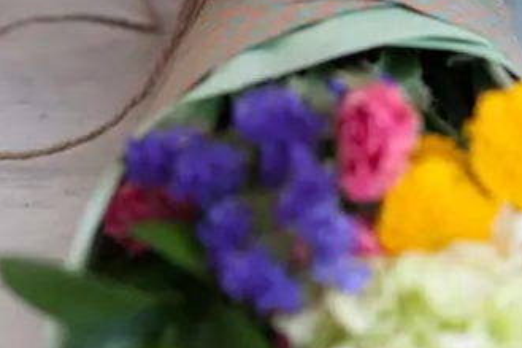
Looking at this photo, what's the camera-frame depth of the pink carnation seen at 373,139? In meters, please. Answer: 0.633
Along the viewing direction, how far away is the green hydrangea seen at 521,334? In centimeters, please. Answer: 61.3
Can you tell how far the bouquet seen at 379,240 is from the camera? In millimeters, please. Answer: 629
